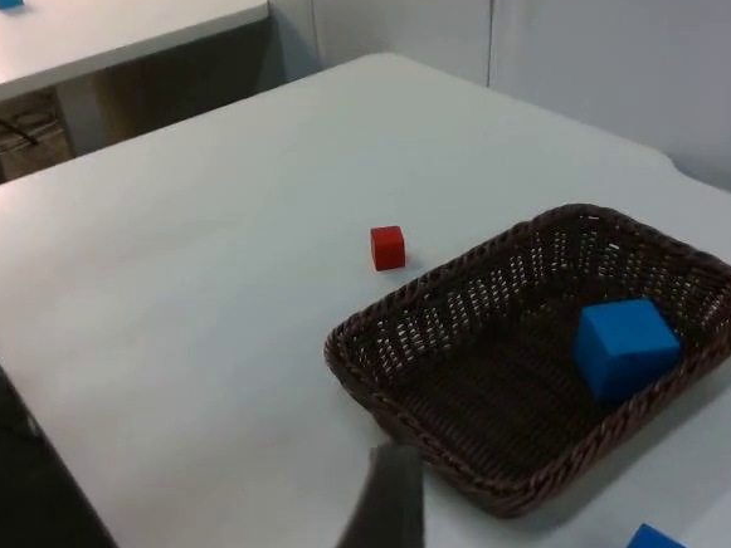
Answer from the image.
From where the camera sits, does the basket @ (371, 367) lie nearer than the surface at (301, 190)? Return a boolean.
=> true
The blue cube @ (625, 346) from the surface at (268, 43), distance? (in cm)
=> ~108.4 cm
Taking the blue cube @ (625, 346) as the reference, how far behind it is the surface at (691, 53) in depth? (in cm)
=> ~27.5 cm
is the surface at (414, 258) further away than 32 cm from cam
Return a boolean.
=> true
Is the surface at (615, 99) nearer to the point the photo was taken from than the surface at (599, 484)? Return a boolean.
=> false
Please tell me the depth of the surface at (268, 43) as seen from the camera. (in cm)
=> ~143.3 cm
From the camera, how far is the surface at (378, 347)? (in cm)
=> ~56.4 cm
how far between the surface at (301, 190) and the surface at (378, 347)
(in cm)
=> ~33.5 cm
